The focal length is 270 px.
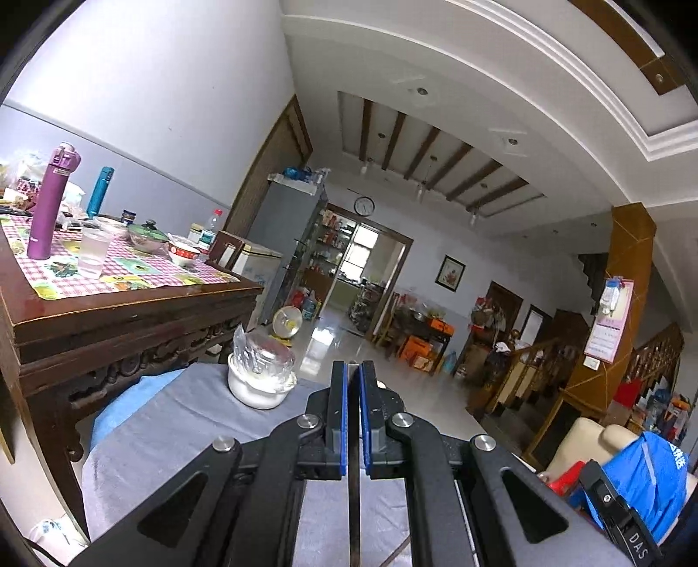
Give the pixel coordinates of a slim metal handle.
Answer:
(354,502)

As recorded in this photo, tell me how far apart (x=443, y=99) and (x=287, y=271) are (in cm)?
249.0

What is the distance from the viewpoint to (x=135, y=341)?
1.278 feet

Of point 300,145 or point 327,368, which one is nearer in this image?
point 327,368

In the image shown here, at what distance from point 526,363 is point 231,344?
3364mm

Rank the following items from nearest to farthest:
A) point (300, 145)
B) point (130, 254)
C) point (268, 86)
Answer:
1. point (130, 254)
2. point (268, 86)
3. point (300, 145)

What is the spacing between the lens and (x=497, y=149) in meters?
2.077

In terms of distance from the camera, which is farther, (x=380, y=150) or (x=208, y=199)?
(x=380, y=150)

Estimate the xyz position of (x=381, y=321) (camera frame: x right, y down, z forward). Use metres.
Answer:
(0.607, 0.415, 4.909)

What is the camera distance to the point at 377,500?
426 mm

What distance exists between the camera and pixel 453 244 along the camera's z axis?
15.744 ft

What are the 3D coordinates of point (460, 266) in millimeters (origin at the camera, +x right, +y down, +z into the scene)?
(2151, -626, 4835)

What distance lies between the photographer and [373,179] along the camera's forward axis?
14.803ft

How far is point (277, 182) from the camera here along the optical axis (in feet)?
9.657

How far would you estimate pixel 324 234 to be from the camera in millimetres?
4915

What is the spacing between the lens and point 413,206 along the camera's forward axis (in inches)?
186.20

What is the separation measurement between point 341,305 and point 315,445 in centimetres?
524.0

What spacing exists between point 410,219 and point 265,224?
2.860m
